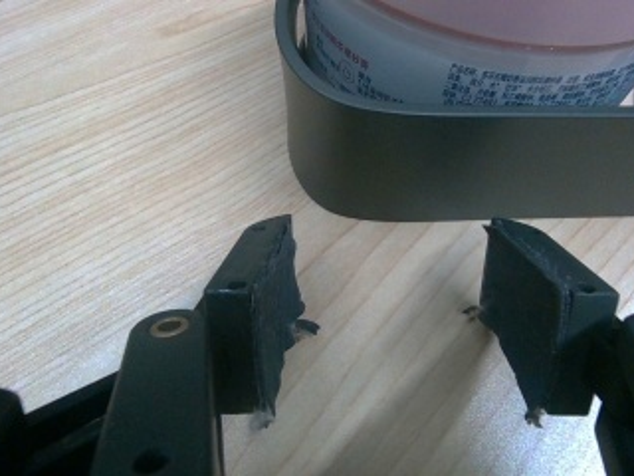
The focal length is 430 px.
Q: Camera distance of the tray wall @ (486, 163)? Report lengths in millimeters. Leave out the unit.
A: 97
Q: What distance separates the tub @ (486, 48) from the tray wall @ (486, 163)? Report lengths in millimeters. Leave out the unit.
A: 28
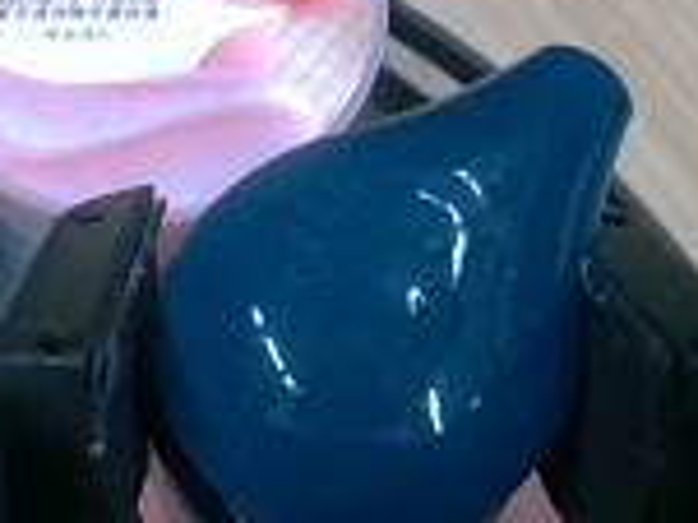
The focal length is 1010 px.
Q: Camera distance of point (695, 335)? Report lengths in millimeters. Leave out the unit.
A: 80
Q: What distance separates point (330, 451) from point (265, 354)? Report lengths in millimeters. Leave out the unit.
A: 10
